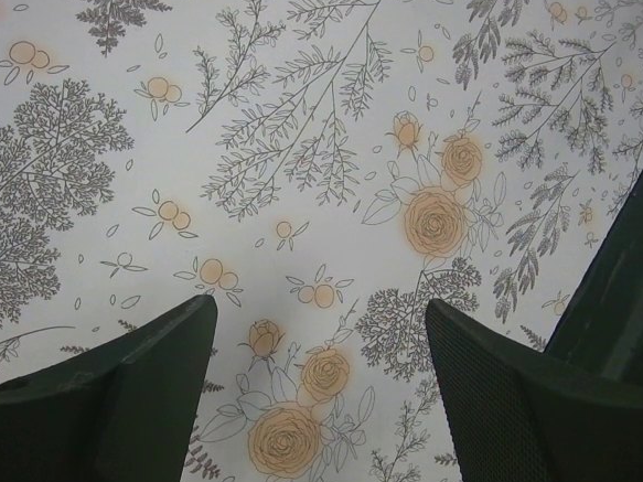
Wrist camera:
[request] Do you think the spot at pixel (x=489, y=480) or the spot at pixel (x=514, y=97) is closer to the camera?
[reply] the spot at pixel (x=489, y=480)
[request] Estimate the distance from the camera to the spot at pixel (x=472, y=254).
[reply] 10 inches
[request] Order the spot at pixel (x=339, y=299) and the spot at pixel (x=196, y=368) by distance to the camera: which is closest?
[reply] the spot at pixel (x=196, y=368)
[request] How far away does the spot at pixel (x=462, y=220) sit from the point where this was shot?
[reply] 10 inches
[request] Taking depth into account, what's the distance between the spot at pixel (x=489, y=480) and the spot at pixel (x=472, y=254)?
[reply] 7 inches
